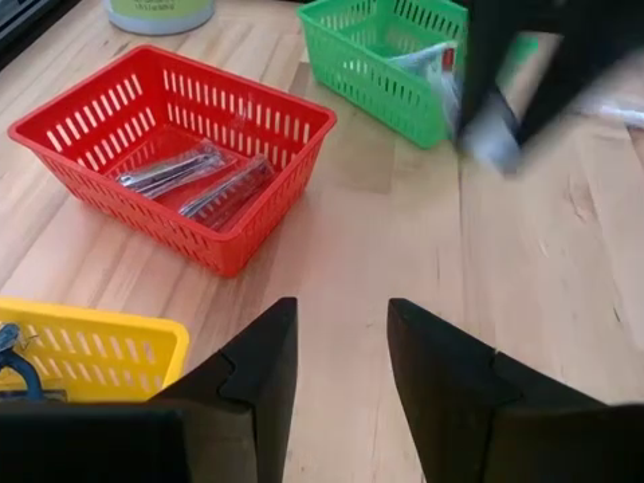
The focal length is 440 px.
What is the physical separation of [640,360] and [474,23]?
0.196 m

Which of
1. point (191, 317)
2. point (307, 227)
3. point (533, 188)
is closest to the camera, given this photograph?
point (191, 317)

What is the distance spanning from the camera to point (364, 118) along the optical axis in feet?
1.137

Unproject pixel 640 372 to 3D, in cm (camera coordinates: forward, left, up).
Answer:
(22.9, -16.5, -6.8)

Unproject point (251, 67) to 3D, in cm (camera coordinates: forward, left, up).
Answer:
(38.5, 6.3, 15.5)

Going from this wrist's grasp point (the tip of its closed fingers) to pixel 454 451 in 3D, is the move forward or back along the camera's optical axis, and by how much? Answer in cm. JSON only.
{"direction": "back", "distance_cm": 3.9}

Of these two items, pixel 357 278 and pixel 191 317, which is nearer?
pixel 191 317

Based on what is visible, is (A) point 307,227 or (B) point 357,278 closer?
(B) point 357,278

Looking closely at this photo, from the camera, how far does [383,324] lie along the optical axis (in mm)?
236

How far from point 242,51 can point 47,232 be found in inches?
9.46

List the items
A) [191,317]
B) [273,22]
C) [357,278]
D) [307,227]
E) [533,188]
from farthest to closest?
[273,22], [533,188], [307,227], [357,278], [191,317]

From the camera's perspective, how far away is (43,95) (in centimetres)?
34.2

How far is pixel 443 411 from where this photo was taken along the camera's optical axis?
0.074 meters

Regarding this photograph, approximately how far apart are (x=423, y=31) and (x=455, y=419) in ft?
1.229

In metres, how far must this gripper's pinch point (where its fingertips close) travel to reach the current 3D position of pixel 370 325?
0.130

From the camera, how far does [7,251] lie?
24.9 cm

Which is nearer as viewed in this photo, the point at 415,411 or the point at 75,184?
the point at 415,411

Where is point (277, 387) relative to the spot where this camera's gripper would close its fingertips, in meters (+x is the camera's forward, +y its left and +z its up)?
(-0.034, 0.014, -0.005)

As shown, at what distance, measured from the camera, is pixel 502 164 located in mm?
164

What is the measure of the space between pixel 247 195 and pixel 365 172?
8.5 cm

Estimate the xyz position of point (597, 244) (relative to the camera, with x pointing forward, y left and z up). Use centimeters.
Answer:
(28.1, -17.5, -0.2)

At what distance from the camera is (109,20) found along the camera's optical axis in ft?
1.382

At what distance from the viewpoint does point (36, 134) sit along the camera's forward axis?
0.241 m

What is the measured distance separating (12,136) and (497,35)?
239mm

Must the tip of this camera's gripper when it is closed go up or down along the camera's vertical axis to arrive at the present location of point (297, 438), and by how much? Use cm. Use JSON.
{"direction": "down", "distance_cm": 7.0}

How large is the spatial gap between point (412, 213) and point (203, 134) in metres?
0.158

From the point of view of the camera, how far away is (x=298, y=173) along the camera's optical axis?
0.246 meters
